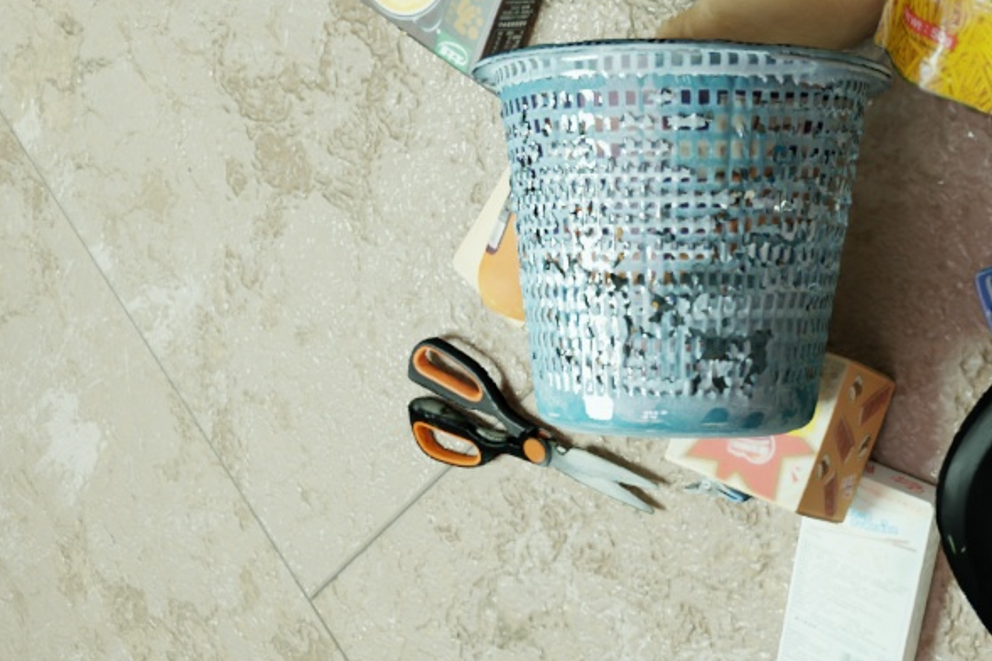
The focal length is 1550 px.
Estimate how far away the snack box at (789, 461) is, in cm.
92.5
